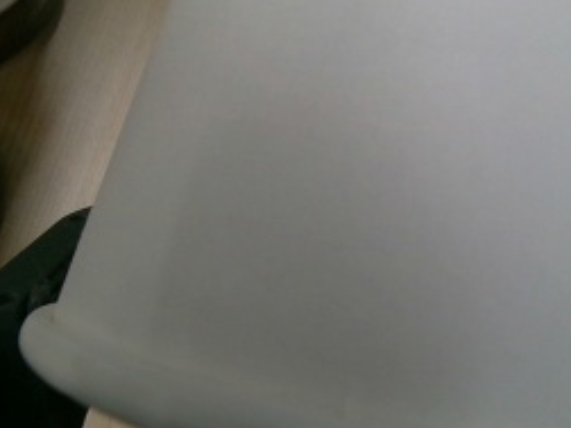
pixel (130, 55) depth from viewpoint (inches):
8.5
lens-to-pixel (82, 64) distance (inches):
8.2
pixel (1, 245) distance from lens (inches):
7.1
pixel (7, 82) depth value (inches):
7.8
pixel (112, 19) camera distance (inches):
8.6
